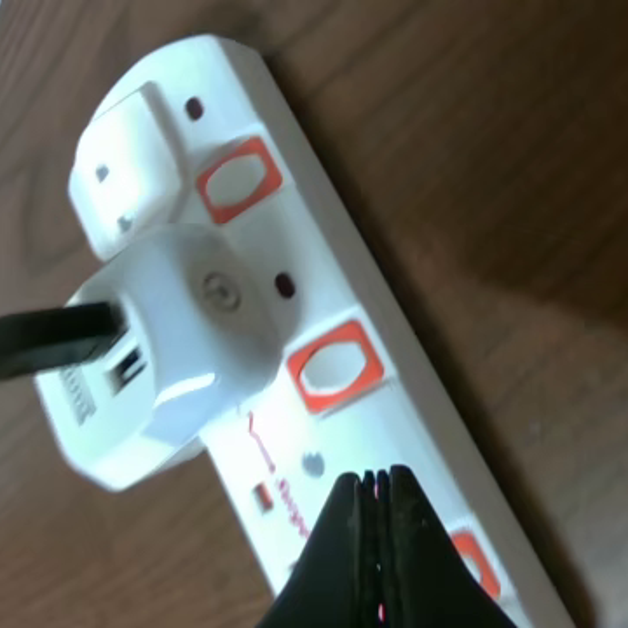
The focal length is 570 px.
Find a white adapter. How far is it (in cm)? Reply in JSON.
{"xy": [266, 367], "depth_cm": 12.5}
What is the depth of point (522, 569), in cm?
13.0
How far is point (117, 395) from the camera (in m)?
0.125
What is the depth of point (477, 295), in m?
0.138
